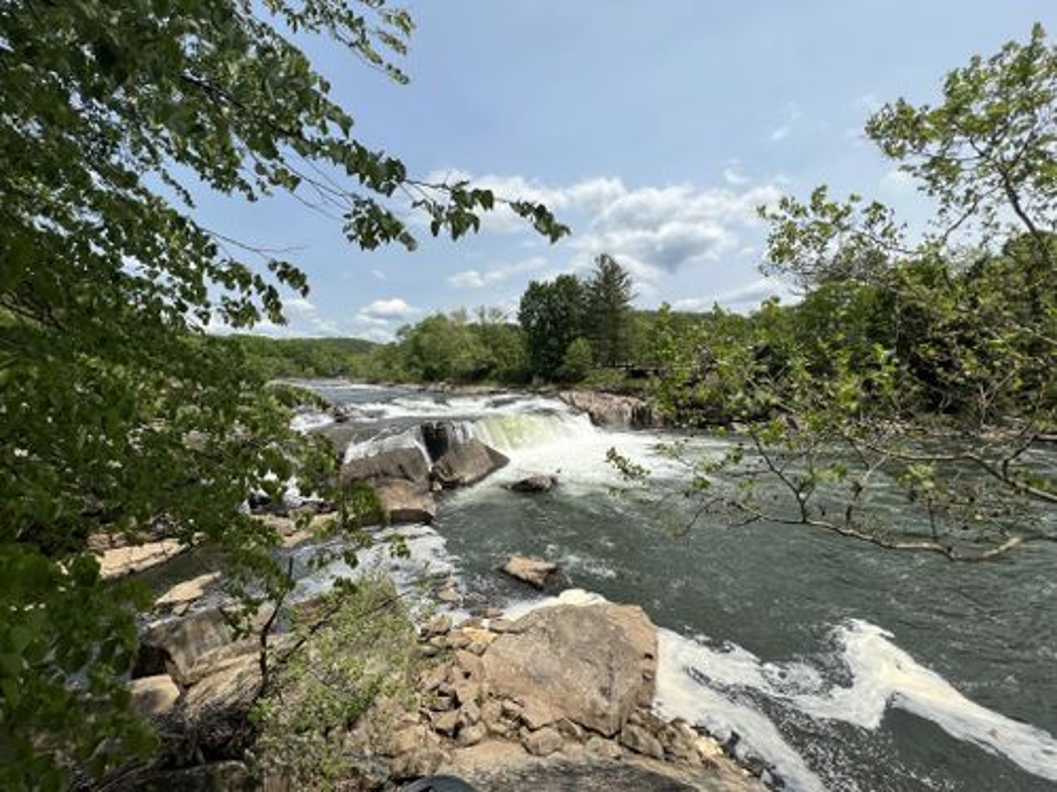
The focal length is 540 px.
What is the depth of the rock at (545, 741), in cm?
509.8
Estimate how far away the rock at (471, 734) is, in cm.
511.7
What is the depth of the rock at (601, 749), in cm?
516.6
